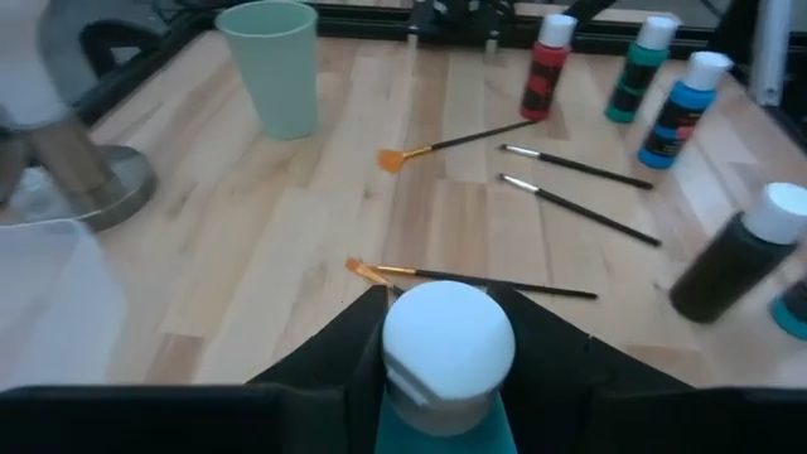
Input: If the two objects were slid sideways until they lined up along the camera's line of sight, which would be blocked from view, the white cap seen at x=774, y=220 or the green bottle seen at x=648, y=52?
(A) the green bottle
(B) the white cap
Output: (A)
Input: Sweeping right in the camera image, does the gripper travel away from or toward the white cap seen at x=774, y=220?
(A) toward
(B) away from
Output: (A)
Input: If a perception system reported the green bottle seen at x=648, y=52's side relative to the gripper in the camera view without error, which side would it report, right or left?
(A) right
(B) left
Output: (A)
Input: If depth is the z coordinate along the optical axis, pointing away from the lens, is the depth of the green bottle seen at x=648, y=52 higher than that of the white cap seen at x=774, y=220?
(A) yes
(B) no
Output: (A)
